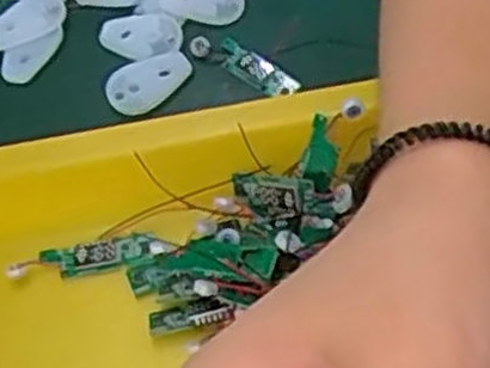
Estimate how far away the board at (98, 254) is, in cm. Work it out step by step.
Opposite edges: (41, 262), (157, 238)
Real span ≈ 4.2 cm
Span in pixels = √((157 − 41)² + (262 − 238)²) = 118 px
Focal length ≈ 900 px
Distance from the camera = focal length × real span ÷ span in pixels = 900 × 4.2 ÷ 118 = 32.0 cm
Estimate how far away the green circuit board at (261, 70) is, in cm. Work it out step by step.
Opposite edges: (221, 43), (300, 90)
Real span ≈ 3.8 cm
Span in pixels = √((300 − 221)² + (90 − 43)²) = 92 px
Distance from the camera = focal length × real span ÷ span in pixels = 900 × 3.8 ÷ 92 = 37.2 cm
